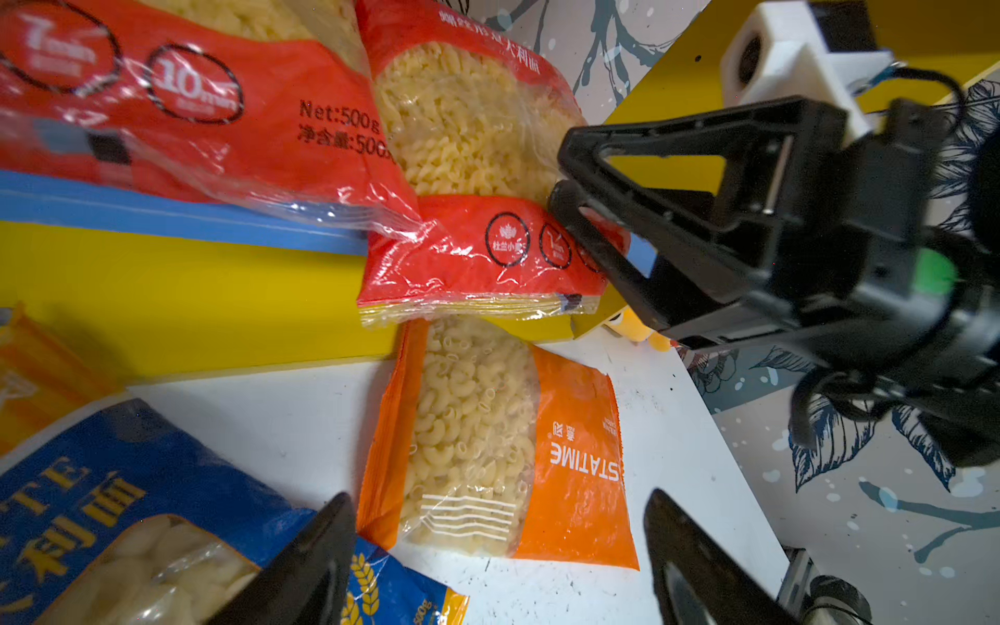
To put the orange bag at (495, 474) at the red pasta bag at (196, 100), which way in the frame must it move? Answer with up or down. Up.
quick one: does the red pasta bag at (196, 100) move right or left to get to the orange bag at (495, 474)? Right.
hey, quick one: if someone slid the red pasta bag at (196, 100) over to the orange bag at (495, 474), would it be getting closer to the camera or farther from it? Farther.
